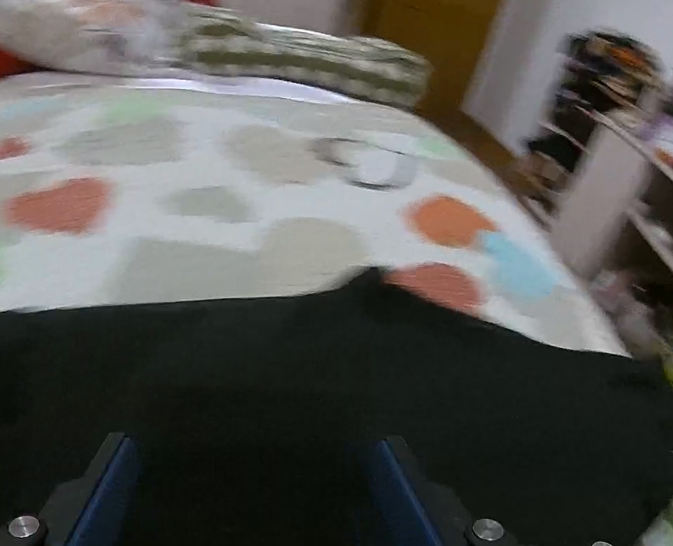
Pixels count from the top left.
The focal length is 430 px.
### From where the camera sits, does the point at (3, 334) lie nearer than the point at (69, 316)? Reply YES or NO.
YES.

### From where the camera sits, does the point at (316, 521) lie nearer than the point at (351, 454)? Reply YES or NO.
YES.

### From where the camera sits, does the point at (521, 366) lie nearer than the point at (589, 106)? Reply YES or NO.
YES.

### Estimate depth: the point at (262, 447). Give it in centimetres. A rough figure will do. Tell me briefly.
Approximately 17 centimeters.

### Give me the direct distance from the point at (316, 521) to the point at (589, 106). Give it in centimetres. A rough figure will do. Tell me briefly.
About 227 centimeters, straight-line.

